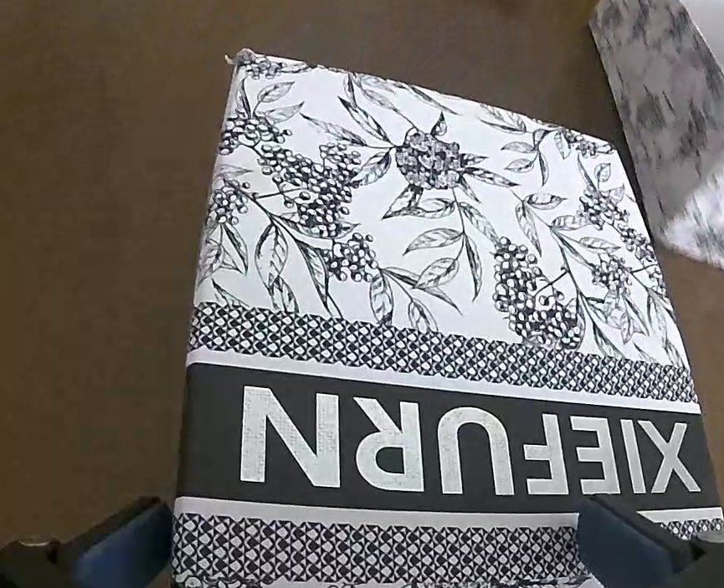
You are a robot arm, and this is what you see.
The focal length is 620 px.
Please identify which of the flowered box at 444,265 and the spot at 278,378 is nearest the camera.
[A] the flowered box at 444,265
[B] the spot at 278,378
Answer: B
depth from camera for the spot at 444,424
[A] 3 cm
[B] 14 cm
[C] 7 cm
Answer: B
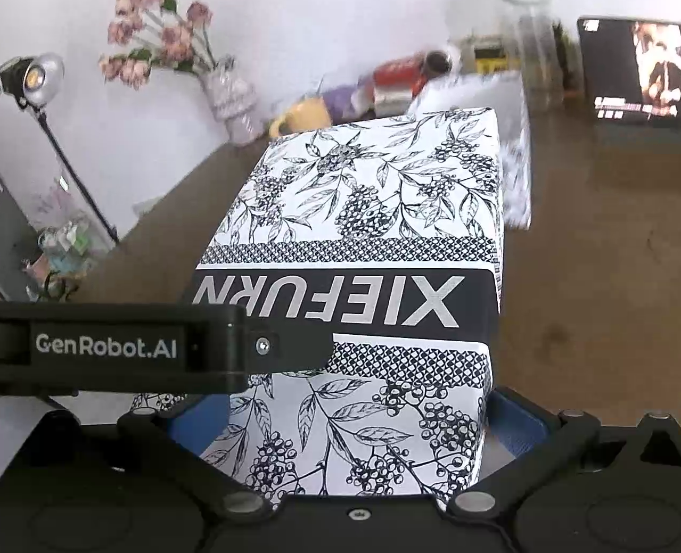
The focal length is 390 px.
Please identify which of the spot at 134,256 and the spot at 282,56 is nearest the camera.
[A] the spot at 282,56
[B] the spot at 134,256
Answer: B
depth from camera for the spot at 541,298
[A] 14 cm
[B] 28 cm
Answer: B
